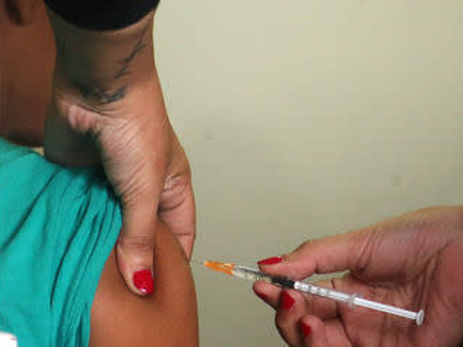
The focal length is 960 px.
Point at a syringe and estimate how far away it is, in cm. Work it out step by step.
Location: (308, 287)
Edge pixels: (192, 261), (422, 317)
Size in the image = √((422 − 192)² + (317 − 261)²) = 237 px
Actual size ≈ 13.3 cm
Depth = focal length × actual size ÷ size in the image = 960 × 13.3 ÷ 237 = 53.9 cm
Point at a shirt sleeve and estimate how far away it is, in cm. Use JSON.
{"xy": [78, 260], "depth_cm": 50.6}
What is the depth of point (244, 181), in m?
0.719
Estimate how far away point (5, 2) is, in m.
0.559
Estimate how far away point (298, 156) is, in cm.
75.3
